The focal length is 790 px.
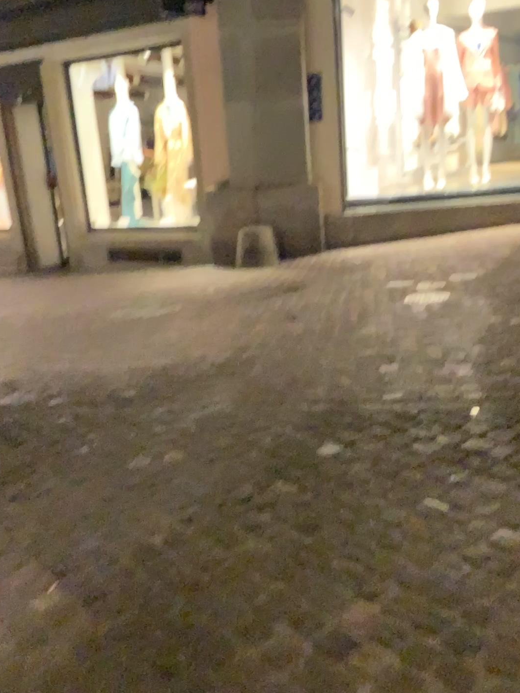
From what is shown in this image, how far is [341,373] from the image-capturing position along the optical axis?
3752 millimetres

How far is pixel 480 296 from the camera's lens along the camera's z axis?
15.0 feet

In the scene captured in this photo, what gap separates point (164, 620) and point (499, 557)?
0.91 metres

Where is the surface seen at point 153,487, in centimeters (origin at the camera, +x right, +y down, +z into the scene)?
(-38, 50, 282)

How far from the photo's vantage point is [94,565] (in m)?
2.38

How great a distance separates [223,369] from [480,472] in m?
1.78

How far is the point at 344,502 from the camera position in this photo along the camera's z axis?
251 centimetres

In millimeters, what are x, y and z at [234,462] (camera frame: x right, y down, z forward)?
(-94, 427, 2912)

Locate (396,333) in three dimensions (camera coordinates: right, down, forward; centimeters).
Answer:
(73, -7, 419)

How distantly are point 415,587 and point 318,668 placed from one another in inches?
14.5

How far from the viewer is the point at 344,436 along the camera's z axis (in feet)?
9.91

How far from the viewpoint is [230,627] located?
200cm

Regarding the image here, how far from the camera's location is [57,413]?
3.74 m

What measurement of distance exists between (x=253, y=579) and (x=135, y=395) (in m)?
1.82

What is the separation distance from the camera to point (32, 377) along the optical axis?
423cm

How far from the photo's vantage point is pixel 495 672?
5.61 ft
